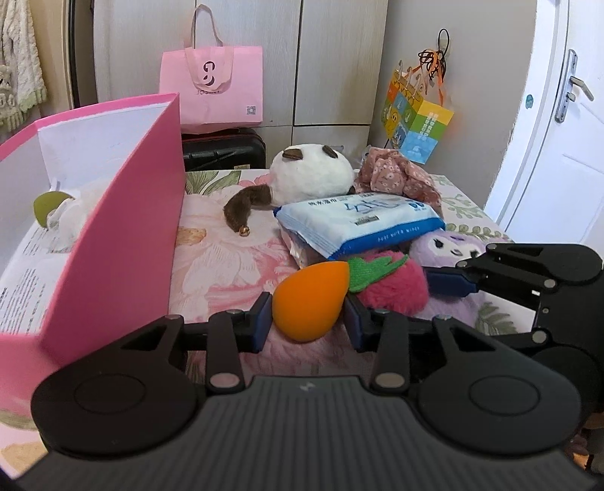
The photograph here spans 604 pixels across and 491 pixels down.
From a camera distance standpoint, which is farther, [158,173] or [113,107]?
[113,107]

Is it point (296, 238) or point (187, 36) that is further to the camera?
point (187, 36)

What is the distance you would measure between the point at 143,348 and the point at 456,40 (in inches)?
35.74

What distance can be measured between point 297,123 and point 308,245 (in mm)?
891

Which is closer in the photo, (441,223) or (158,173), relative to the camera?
(158,173)

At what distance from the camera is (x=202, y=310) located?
180 mm

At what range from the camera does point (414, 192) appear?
0.234 metres

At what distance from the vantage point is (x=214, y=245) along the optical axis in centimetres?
23.3

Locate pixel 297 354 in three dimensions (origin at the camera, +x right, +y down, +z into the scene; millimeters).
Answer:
(-5, 74, 162)

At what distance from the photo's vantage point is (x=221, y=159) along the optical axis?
2.434 ft

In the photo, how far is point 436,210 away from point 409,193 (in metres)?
0.029

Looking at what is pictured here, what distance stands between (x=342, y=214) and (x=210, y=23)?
0.850 meters

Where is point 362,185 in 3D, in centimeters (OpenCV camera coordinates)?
(5.6, -4.7, 27.1)

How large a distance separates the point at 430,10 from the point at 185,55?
0.784 meters

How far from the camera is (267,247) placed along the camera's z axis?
23.7 centimetres

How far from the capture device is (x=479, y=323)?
0.611ft

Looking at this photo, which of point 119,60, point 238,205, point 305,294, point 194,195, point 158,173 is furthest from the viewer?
point 119,60

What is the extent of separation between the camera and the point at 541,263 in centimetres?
11.9

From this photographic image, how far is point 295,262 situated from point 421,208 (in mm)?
111

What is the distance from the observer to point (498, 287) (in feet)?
0.448

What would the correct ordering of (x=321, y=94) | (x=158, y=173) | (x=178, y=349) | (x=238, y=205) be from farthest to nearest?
(x=321, y=94)
(x=238, y=205)
(x=158, y=173)
(x=178, y=349)

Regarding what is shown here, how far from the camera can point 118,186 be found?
0.329 ft

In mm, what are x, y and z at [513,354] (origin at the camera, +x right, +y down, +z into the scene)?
(59, 34, 58)
